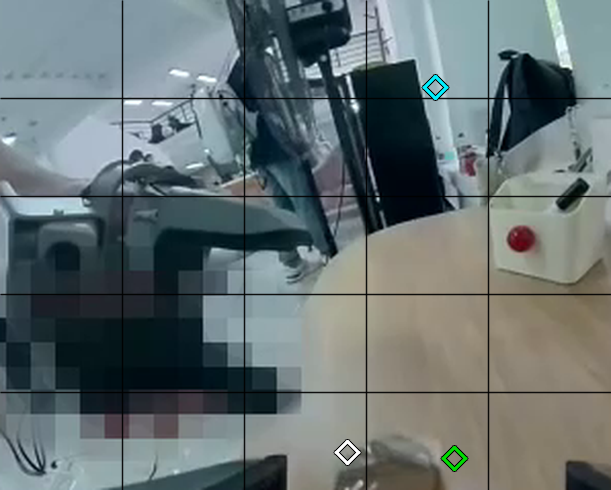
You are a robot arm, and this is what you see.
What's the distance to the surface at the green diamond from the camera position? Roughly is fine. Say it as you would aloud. fourteen centimetres
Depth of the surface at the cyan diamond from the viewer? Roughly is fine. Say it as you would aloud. two hundred fifty-five centimetres
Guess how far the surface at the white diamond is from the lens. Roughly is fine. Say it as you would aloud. nineteen centimetres
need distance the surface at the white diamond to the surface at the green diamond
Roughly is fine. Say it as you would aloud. eight centimetres
